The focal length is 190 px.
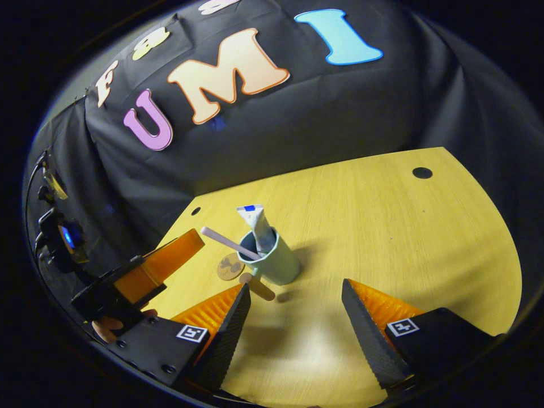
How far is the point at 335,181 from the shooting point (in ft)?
1.533

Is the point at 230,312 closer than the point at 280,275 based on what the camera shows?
Yes

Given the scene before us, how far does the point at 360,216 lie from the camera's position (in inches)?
12.97

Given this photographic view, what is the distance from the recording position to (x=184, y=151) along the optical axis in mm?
684

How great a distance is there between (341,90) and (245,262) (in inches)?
21.16

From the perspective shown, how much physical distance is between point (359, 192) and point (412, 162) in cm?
21.1

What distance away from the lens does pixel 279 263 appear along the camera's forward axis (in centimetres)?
25.4

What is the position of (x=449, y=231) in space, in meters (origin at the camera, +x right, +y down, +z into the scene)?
(0.298, 0.052, 0.195)

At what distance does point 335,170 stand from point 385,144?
199 mm

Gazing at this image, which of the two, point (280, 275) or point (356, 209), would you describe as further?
point (356, 209)

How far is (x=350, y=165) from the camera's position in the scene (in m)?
0.499

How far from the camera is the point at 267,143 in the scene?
0.585 meters

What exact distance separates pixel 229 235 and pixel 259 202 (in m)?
0.148

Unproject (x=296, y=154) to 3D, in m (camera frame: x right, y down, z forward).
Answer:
(0.080, -0.190, 0.587)

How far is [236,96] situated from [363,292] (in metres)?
0.634

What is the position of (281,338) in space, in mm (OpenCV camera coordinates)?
(7, 232, 205)

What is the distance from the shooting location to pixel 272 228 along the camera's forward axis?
277 millimetres

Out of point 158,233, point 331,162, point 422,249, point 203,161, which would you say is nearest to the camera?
point 422,249

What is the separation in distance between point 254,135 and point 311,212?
1.196ft

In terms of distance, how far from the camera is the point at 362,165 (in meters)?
0.471

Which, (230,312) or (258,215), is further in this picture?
(258,215)

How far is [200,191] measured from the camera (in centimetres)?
83.4

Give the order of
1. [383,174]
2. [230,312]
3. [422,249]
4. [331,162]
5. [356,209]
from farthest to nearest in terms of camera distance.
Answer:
1. [331,162]
2. [383,174]
3. [356,209]
4. [422,249]
5. [230,312]
